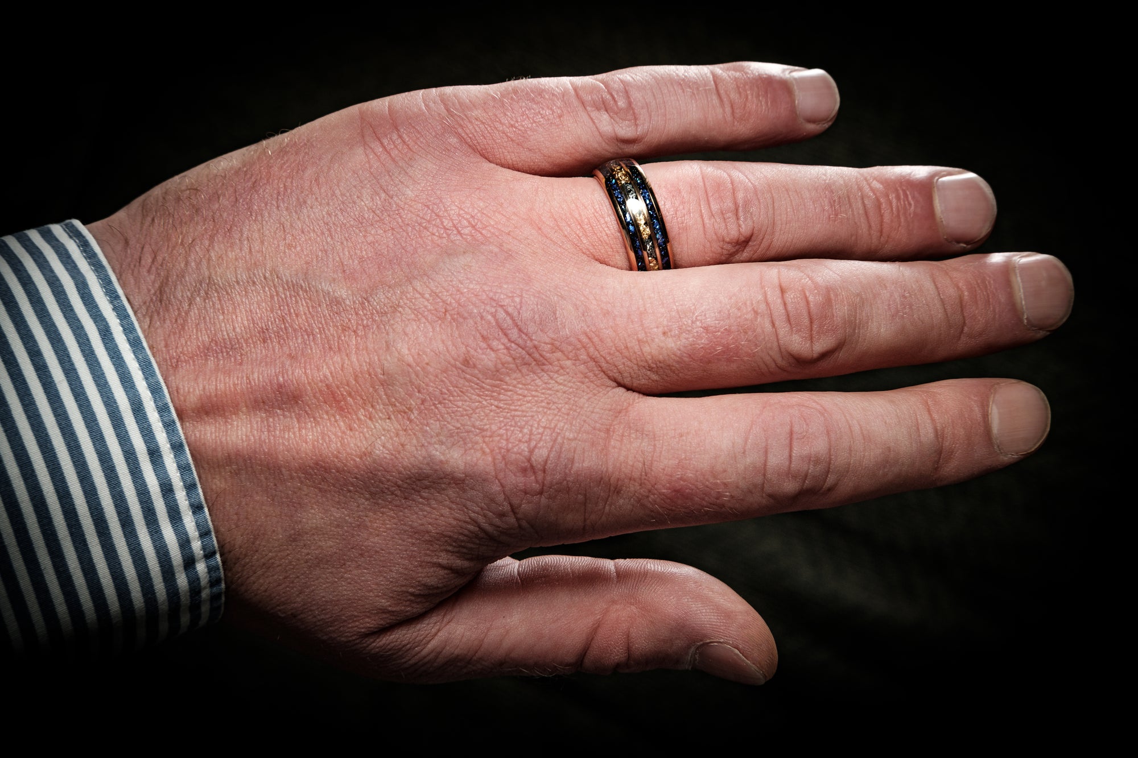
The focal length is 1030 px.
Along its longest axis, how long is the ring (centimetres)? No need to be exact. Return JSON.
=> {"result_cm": 2}
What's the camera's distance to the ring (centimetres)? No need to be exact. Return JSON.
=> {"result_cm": 20}
